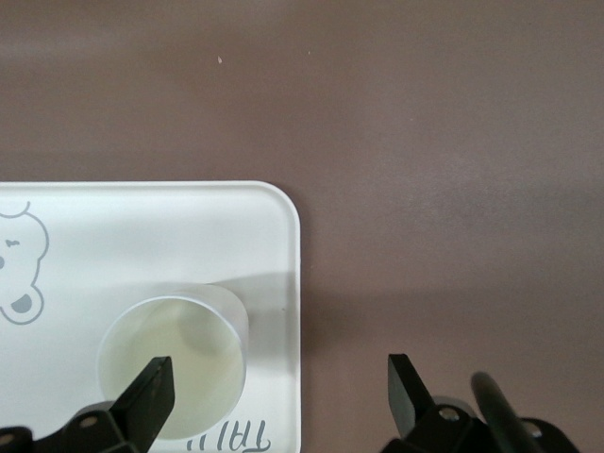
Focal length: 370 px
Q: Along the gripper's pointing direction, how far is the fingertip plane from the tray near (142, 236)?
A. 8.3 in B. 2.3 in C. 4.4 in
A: C. 4.4 in
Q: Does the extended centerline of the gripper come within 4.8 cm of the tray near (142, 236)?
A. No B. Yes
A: A. No
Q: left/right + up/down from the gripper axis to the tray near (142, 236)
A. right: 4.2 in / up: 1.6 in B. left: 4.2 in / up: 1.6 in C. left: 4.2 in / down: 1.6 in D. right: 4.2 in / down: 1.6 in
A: B. left: 4.2 in / up: 1.6 in
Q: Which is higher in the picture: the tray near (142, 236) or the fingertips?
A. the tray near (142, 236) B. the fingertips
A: A. the tray near (142, 236)
